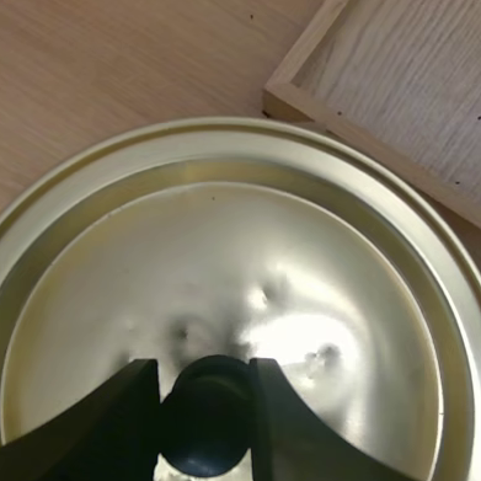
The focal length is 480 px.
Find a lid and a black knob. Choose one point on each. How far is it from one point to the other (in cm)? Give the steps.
Lid: at (260, 274), depth ≈ 14.5 cm
Black knob: at (206, 425), depth ≈ 11.8 cm
Offset across the image ≈ 3.9 cm
Depth offset = 14.5 - 11.8 = 2.7 cm
Total distance = sqrt(offset across the image^2 + depth offset^2) = sqrt(3.9^2 + 2.7^2) = 4.7 cm
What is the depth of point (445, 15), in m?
0.21
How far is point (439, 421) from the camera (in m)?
0.14
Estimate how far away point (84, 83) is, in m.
0.22
